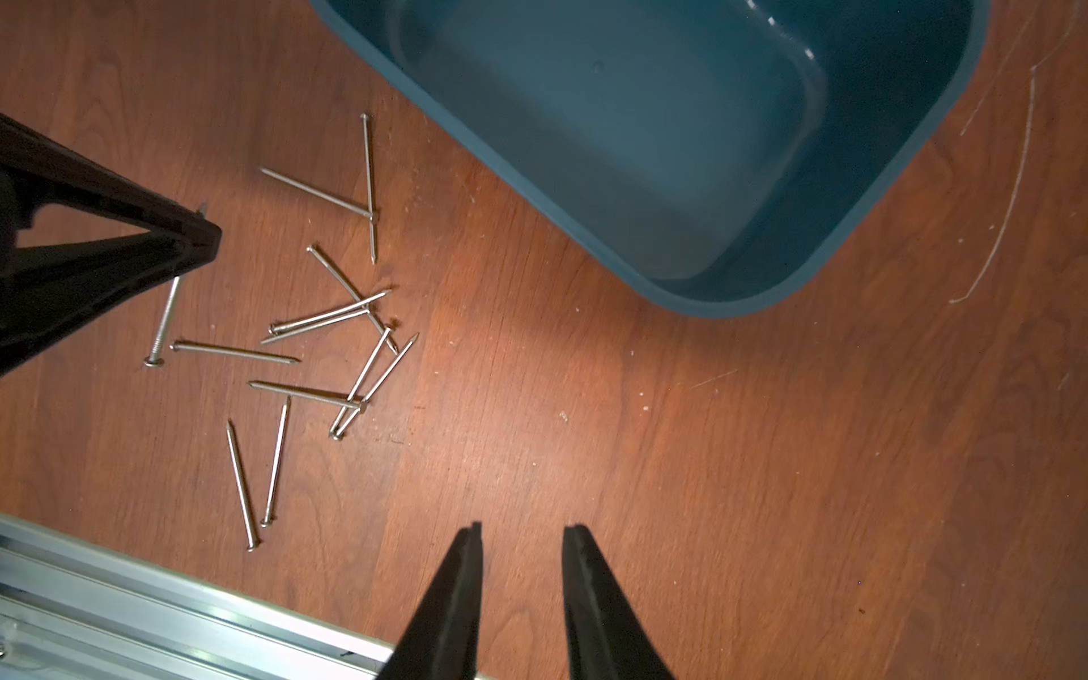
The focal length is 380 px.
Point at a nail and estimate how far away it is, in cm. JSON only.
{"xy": [281, 435], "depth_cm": 22.2}
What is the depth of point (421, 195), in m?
0.210
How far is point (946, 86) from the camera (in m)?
0.134
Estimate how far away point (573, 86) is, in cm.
20.0
